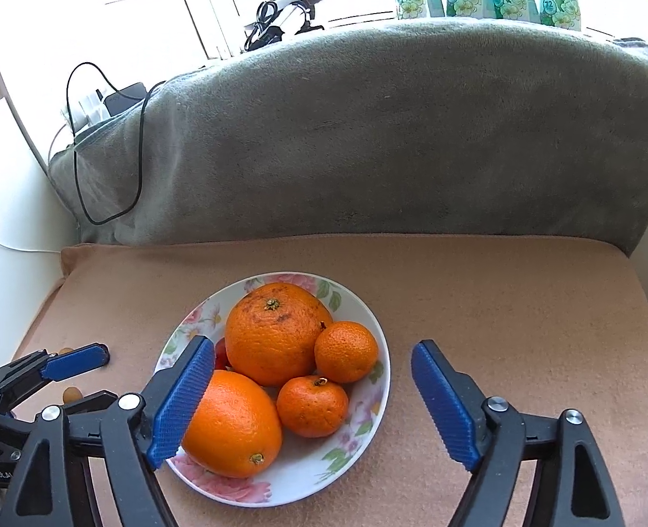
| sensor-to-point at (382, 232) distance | 273 mm. |
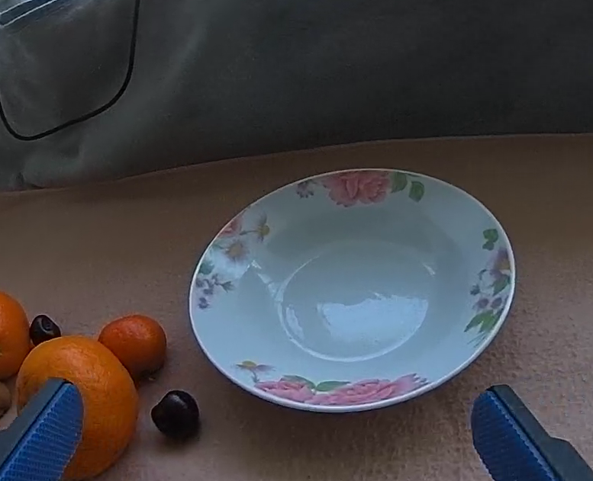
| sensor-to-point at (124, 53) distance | 345 mm. |
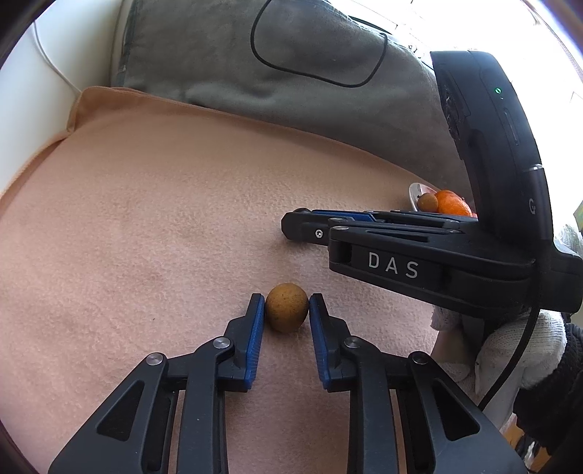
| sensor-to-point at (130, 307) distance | 95 mm. |
